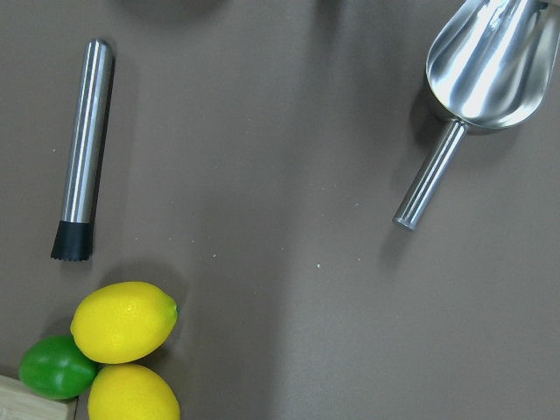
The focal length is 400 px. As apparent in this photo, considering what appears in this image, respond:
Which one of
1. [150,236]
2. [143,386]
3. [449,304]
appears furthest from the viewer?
[150,236]

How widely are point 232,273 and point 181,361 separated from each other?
0.10 metres

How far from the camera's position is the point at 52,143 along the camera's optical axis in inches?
15.58

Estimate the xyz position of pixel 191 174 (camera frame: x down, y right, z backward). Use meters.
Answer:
(-0.032, -0.085, -0.382)

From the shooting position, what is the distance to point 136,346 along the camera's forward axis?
13.08 inches

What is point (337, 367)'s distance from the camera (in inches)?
14.43

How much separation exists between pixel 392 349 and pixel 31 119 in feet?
1.34

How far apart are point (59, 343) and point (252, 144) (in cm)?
24.6

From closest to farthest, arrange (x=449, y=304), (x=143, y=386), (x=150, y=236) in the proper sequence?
(x=143, y=386)
(x=449, y=304)
(x=150, y=236)

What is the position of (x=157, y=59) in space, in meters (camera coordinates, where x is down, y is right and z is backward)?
(-0.143, -0.118, -0.388)

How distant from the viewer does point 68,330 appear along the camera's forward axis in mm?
391

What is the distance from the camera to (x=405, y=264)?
1.190 ft

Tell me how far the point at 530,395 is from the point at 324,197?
250 millimetres

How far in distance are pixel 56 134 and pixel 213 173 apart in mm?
162

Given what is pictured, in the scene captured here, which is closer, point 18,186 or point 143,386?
point 143,386

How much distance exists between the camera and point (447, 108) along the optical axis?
31.1 cm

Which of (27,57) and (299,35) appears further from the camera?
(27,57)

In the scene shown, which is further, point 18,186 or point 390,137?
point 18,186

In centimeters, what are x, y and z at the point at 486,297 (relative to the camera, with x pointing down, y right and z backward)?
(7.9, 18.1, -35.6)

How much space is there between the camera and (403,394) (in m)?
0.36

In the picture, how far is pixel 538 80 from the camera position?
0.32m

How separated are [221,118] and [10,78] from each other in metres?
0.22

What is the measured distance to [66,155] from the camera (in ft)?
1.29
